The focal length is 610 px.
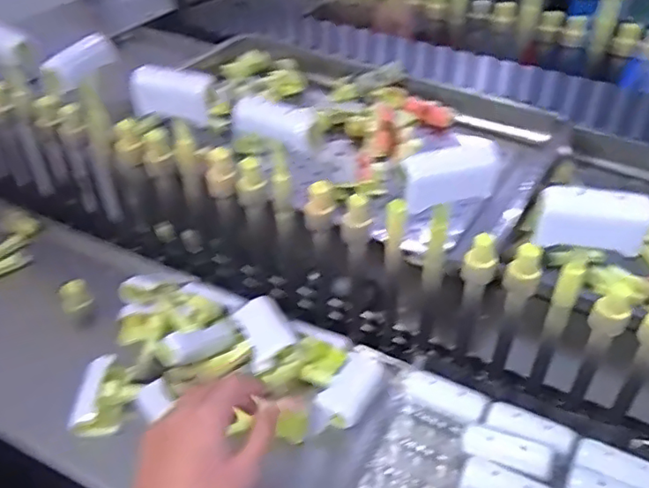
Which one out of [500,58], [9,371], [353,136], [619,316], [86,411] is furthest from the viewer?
[500,58]

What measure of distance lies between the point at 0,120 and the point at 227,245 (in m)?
0.286

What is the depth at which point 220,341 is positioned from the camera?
0.608m

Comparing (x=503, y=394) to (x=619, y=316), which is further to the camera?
(x=503, y=394)

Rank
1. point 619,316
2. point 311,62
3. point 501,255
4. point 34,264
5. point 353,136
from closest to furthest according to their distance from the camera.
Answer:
1. point 619,316
2. point 501,255
3. point 34,264
4. point 353,136
5. point 311,62

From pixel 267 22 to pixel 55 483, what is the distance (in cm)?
93.8

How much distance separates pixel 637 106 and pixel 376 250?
0.619 meters

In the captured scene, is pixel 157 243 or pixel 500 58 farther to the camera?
pixel 500 58

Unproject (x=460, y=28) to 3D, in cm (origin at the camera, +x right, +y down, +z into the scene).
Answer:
(23.0, -36.1, 102.4)

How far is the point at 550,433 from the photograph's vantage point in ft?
1.706

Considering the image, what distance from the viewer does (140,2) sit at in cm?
148.9

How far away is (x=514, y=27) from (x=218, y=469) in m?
0.857

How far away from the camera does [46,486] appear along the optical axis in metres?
0.891

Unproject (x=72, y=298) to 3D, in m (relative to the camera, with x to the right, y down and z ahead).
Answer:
(-0.262, 0.058, 0.651)

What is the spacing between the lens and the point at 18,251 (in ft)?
2.402

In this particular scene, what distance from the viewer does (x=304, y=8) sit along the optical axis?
1.216 metres

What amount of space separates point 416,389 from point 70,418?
31.3 cm

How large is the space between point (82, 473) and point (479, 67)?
95.3cm

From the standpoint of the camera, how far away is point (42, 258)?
734 millimetres

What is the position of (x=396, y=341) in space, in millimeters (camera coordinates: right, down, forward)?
(78, 105, 641)

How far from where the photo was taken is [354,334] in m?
0.667

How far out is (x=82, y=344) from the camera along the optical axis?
2.117 feet

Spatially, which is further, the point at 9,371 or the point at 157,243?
the point at 157,243
